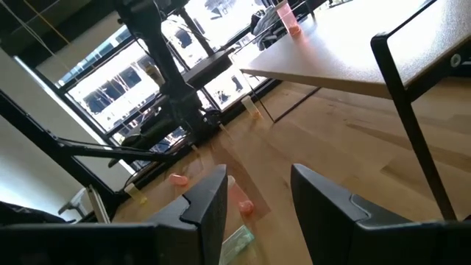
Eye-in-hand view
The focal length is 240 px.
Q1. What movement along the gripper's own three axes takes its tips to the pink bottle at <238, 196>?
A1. Left: 0.016 meters; down: 0.190 meters; forward: 0.252 meters.

